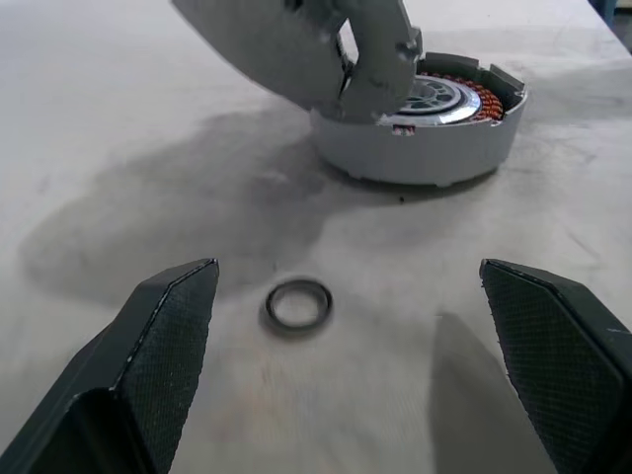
(1) How far from the spot at pixel (x=406, y=89) is the spot at pixel (x=378, y=418)? (Unit: cm)
Solution: 9.3
(2) How far from the spot at pixel (x=433, y=246) is the spot at pixel (x=273, y=203)? (Unit: cm)
Solution: 6.6
(3) How far from the spot at pixel (x=176, y=295) is the spot at pixel (x=259, y=458)? (Unit: cm)
Solution: 4.1
(4) distance from camera to the spot at pixel (x=406, y=89)? (Unit: cm)
Solution: 11.7
(5) From this vantage point, how far off is the spot at pixel (x=378, y=418)? (Unit: cm)
Solution: 9.2
(6) Less than 5.8 cm from the camera: is that where the spot at pixel (x=433, y=246) is? Answer yes or no.
Solution: No
